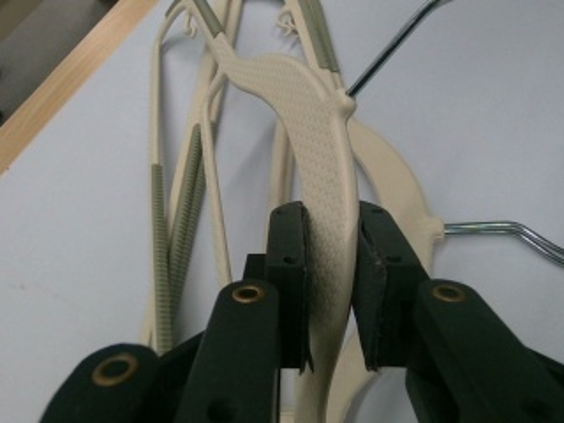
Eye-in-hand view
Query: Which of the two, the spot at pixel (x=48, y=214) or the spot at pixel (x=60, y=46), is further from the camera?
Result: The spot at pixel (x=60, y=46).
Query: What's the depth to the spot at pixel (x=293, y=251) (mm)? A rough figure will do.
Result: Approximately 81 millimeters.
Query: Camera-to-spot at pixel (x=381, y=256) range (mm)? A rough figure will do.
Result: Approximately 77 millimeters.
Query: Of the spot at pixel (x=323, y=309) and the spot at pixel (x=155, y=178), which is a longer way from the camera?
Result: The spot at pixel (x=155, y=178).
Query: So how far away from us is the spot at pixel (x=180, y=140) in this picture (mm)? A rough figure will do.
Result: Approximately 236 millimeters.
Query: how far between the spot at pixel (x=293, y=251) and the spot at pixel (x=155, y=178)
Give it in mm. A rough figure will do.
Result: Approximately 162 millimeters.
